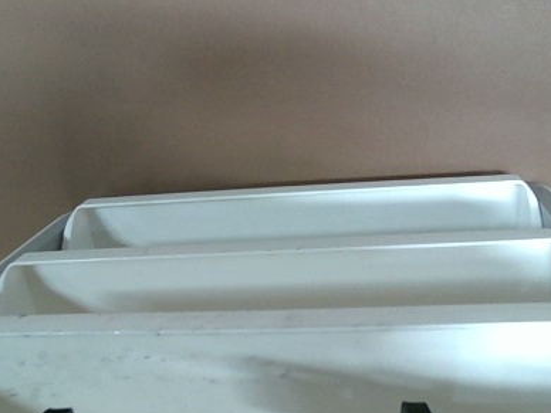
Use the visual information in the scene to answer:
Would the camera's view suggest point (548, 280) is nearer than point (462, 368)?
No

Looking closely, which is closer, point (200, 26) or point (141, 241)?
point (200, 26)

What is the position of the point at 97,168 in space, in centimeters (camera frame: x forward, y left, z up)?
(33.2, 10.8, 2.3)

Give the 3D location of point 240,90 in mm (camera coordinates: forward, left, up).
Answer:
(302, 19, 64)

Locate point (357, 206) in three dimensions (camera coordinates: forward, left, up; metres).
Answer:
(0.298, -0.044, 0.000)

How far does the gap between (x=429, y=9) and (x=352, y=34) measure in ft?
0.129

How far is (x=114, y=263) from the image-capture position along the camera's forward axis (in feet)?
0.832

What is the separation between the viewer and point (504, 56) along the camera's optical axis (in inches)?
10.88

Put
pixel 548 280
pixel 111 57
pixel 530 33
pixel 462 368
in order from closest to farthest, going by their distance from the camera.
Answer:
1. pixel 462 368
2. pixel 548 280
3. pixel 530 33
4. pixel 111 57

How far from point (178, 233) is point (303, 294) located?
10.6 centimetres

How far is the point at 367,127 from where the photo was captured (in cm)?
30.0

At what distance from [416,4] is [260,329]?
18.5 cm

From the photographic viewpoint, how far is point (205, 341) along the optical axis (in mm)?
184

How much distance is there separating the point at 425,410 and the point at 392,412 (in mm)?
44

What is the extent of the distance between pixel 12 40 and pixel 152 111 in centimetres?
8.8

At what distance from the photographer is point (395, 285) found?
0.234 m

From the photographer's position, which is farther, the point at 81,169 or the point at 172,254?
the point at 81,169

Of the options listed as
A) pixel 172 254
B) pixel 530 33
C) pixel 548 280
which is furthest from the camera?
pixel 530 33

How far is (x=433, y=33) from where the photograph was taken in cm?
27.7

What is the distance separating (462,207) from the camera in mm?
287

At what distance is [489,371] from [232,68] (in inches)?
7.87

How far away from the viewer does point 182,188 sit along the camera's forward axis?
12.98 inches

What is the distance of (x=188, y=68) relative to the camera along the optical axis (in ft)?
0.988
